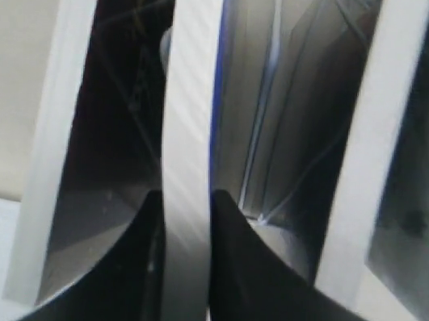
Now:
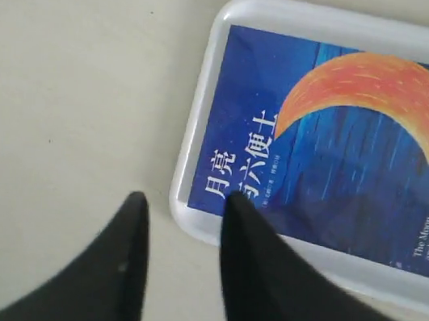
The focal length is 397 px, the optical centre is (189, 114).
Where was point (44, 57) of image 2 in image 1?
out of view
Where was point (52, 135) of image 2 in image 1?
out of view
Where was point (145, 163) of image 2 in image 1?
out of view
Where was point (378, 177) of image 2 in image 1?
out of view
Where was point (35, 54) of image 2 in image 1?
out of view
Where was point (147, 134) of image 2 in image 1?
out of view
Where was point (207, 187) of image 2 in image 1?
out of view
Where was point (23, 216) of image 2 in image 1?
out of view
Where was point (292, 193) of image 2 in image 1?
out of view
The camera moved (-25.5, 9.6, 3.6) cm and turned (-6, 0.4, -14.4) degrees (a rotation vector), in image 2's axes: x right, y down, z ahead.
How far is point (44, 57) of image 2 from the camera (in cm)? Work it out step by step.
Same point in image 1: out of view, so can't triangulate
Depth by eye ≈ 33.9 cm
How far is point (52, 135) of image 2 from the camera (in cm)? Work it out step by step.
Same point in image 1: out of view, so can't triangulate
Depth by eye ≈ 33.9 cm
